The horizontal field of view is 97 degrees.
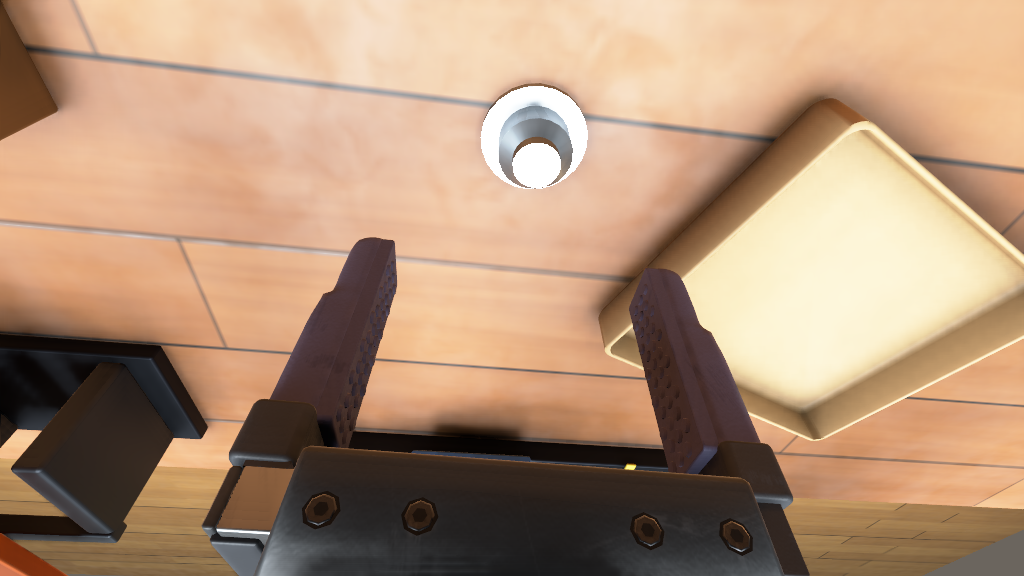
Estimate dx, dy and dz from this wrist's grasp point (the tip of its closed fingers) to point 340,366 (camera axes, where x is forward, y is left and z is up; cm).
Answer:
(-4.0, 3.6, -1.9)

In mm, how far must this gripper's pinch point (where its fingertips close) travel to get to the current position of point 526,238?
117

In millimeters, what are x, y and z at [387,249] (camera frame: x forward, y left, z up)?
(118, 32, 10)

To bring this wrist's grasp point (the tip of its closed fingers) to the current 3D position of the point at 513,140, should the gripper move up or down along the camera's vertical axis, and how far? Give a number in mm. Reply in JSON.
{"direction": "up", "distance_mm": 57}

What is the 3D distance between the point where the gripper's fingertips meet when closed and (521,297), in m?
0.143

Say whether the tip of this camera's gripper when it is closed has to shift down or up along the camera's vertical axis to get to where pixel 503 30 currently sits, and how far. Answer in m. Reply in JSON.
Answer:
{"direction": "up", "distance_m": 0.098}

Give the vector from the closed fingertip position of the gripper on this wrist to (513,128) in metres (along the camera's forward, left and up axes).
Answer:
(0.055, 0.001, 0.062)

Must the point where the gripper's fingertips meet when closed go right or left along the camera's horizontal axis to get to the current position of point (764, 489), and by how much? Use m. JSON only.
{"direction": "right", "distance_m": 0.042}

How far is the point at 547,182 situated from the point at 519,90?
40 millimetres

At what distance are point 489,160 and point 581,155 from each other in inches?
1.67

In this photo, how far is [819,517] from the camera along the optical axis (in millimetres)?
2454

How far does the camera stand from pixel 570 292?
0.889ft

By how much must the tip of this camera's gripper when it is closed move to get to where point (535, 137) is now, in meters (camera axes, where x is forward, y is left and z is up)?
(0.054, -0.008, 0.057)

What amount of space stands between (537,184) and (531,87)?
0.131ft

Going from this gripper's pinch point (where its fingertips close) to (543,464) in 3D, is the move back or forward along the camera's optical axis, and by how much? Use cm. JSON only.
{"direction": "back", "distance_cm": 6.1}

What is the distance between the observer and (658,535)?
0.063 meters

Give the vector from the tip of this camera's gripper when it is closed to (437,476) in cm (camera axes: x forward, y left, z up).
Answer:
(-6.5, 1.3, -3.1)

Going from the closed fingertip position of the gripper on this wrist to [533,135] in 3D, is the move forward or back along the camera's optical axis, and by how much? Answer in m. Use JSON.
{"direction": "forward", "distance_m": 0.054}

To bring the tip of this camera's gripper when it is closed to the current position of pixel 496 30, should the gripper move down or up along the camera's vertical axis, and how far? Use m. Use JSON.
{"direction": "up", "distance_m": 0.098}

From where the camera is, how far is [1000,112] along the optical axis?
7.94 inches
